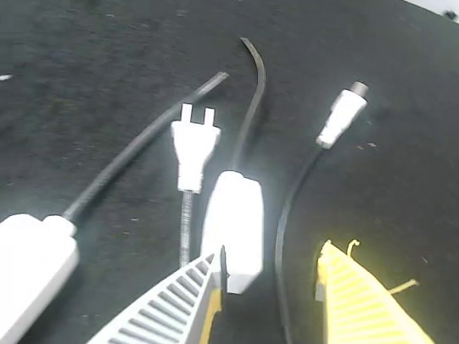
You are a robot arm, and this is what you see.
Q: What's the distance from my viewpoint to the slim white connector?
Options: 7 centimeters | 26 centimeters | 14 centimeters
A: 26 centimeters
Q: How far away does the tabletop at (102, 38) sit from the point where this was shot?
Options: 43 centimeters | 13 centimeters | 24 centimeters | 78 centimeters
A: 24 centimeters
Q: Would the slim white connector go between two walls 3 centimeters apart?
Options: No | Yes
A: Yes
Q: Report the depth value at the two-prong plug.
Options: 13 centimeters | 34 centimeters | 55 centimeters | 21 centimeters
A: 21 centimeters
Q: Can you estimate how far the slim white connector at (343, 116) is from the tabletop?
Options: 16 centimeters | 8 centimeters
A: 16 centimeters
